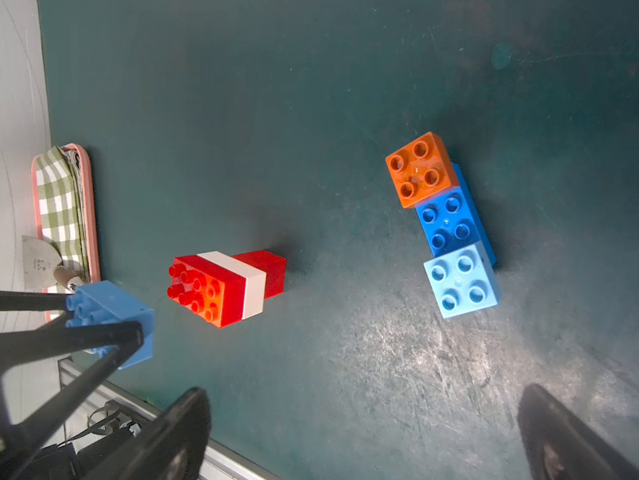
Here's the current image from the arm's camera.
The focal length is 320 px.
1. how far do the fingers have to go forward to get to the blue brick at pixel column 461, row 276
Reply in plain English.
Approx. 8.5 cm.
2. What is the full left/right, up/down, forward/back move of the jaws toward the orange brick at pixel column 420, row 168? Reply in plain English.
The fingertips need to go 3.8 cm right, 3.4 cm up and 11.9 cm forward.
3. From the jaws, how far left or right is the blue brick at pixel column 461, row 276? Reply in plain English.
Around 5.9 cm right.
